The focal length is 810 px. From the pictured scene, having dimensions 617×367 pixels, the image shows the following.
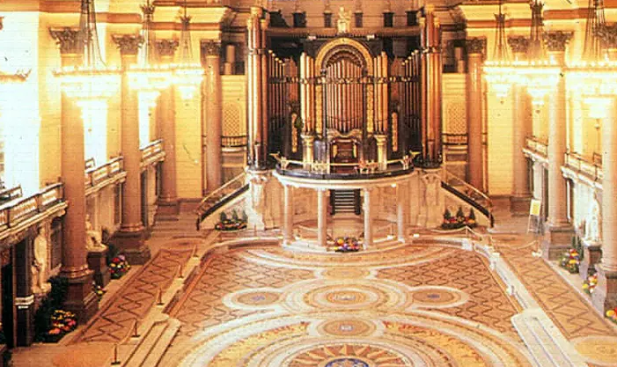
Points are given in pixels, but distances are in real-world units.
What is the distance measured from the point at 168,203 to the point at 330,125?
7.93m

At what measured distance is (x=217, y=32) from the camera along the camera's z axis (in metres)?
35.6

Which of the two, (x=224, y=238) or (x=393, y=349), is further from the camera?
(x=224, y=238)

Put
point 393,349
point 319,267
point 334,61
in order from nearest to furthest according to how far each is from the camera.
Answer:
1. point 393,349
2. point 319,267
3. point 334,61

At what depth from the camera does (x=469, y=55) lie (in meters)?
35.5

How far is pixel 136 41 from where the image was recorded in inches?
1049

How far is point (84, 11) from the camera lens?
67.2 ft

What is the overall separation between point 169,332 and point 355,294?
6285mm

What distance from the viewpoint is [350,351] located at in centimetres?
1913

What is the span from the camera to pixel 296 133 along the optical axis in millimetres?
33716

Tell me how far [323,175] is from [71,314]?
38.8ft

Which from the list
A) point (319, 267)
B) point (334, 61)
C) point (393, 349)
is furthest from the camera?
point (334, 61)

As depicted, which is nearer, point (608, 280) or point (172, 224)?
point (608, 280)

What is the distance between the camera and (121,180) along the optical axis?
27.7 m

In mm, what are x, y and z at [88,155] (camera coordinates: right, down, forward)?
(-7429, -952, 27420)

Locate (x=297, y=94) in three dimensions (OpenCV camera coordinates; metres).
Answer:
(-0.44, -3.72, 33.76)

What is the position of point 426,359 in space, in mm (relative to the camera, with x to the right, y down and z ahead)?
(2700, 4029, 18491)

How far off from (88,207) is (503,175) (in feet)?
62.0

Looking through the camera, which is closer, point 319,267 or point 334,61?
point 319,267

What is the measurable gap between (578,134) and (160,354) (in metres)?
15.7

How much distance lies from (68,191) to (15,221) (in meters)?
3.17

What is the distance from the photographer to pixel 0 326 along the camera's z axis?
57.2 ft

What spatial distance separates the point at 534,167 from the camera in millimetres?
33529
